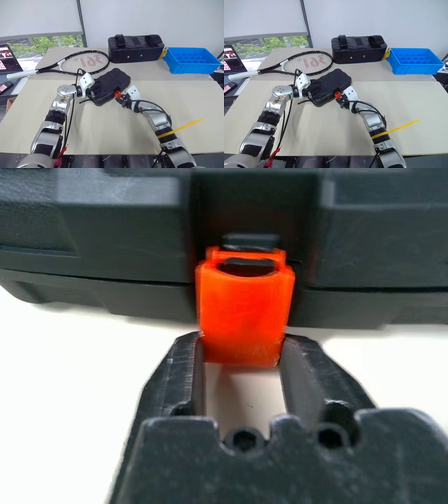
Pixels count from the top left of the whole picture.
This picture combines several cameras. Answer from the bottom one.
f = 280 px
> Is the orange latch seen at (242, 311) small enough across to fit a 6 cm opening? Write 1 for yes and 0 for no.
1
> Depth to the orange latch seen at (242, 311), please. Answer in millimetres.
84 mm
